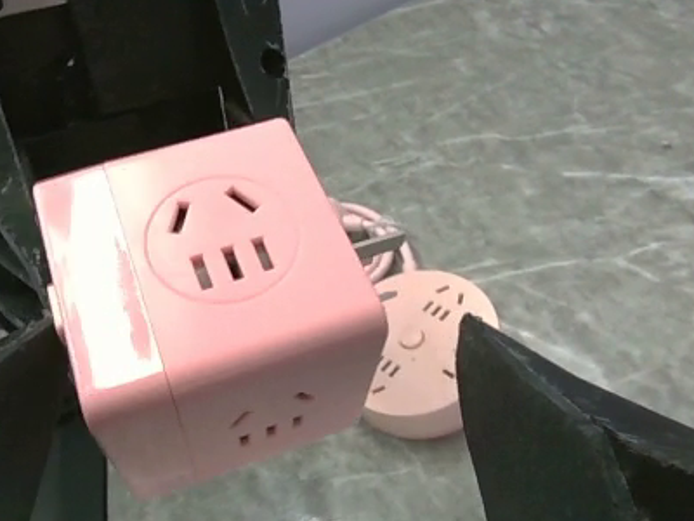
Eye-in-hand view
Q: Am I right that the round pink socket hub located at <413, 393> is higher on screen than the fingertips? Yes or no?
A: No.
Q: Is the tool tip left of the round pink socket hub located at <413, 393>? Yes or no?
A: Yes.
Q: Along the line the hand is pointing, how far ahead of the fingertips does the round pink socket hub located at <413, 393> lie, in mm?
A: About 99 mm.
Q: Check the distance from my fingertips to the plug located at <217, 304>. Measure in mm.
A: About 23 mm.
